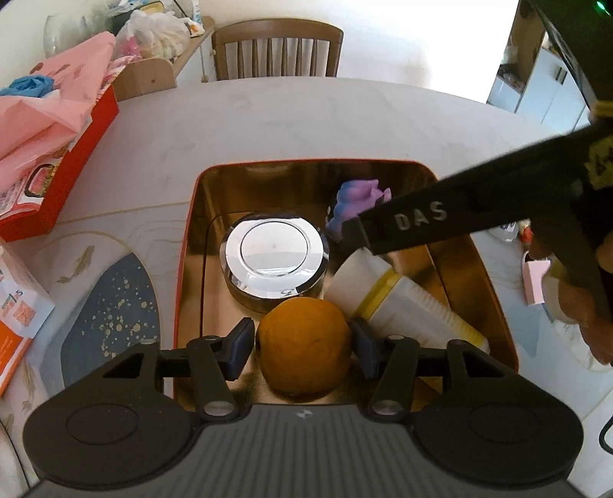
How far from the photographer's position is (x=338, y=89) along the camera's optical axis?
418 millimetres

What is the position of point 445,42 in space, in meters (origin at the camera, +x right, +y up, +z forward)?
(0.608, 0.912, 0.859)

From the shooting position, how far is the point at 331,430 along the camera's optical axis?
0.171 feet

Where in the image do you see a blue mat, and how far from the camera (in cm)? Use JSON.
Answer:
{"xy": [110, 310], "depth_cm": 19.1}

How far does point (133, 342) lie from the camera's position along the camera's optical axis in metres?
0.180

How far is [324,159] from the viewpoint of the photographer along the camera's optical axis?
0.205 meters

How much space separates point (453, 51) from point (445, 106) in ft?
2.855

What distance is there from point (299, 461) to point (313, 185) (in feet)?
0.666

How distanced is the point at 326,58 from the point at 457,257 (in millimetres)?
975

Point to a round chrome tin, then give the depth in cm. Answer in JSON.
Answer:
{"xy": [273, 257], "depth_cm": 19.1}

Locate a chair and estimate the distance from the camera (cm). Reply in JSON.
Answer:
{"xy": [278, 27], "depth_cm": 75.7}

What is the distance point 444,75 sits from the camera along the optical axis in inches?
39.37

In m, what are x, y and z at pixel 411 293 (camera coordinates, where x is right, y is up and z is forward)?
(0.062, -0.022, 0.156)

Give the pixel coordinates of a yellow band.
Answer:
(377, 294)

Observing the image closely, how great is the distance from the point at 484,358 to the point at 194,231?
0.170m

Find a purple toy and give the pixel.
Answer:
[358, 203]

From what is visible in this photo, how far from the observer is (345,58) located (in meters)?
0.939

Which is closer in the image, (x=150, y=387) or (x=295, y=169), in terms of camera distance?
(x=150, y=387)

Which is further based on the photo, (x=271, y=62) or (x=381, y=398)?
(x=271, y=62)

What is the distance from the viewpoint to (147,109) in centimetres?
37.7

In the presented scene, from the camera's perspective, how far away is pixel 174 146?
12.38 inches

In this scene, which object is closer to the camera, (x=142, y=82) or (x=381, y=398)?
(x=381, y=398)
